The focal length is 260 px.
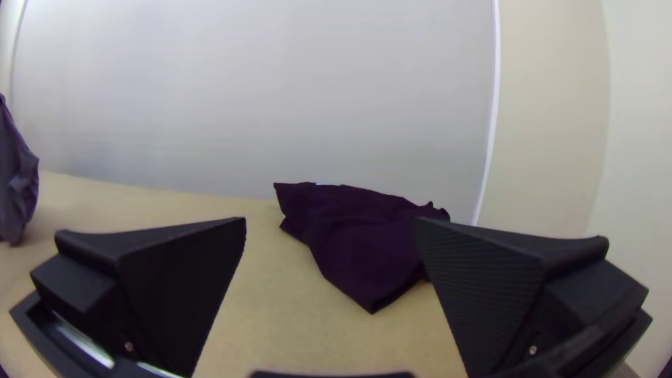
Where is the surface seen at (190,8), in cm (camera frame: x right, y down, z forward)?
(-37.9, -45.0, 47.1)

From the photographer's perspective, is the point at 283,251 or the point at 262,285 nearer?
the point at 262,285

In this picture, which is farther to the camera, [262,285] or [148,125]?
[148,125]

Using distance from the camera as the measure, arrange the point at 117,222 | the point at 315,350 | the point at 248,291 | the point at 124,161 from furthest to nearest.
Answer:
the point at 124,161, the point at 117,222, the point at 248,291, the point at 315,350

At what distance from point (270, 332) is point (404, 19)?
2.274ft

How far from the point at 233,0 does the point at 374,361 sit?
737mm

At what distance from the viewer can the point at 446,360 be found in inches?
7.59

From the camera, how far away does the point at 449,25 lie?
55.6 centimetres

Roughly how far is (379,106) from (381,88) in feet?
0.144

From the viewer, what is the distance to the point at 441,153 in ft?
2.199

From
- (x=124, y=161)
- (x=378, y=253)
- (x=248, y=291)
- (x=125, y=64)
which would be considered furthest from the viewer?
(x=124, y=161)

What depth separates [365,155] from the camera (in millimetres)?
647

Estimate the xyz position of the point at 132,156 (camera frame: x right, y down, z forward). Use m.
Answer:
(-0.572, -0.072, 0.570)

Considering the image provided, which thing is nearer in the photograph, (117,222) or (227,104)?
(117,222)

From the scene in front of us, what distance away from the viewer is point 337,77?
57.8cm

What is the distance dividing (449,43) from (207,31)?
634 millimetres

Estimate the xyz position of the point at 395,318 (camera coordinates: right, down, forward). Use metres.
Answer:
(0.064, 0.143, 0.257)

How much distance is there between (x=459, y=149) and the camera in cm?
67.4

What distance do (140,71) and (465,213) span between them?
1036 mm

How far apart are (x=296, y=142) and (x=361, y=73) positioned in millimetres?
231

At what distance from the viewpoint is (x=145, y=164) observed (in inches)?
22.93

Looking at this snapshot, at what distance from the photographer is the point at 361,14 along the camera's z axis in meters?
0.532

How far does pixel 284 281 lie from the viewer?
0.308 metres
